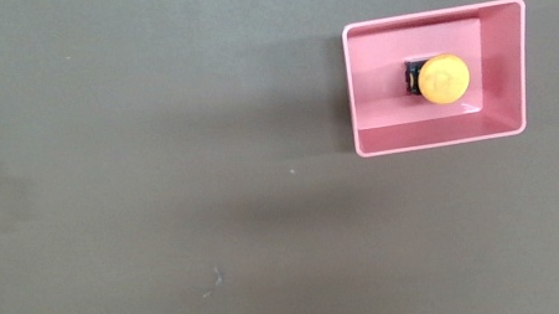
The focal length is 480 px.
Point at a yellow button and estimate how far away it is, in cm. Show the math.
Position in the image: (443, 81)
Edges: (418, 79), (470, 79)
Size in the image = 470 - 418 = 52 px
Real size ≈ 4.1 cm
Distance = focal length * real size / size in the image = 480 * 4.1 / 52 = 37.8 cm
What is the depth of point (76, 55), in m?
0.446
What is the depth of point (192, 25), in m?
0.439
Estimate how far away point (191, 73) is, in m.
0.452
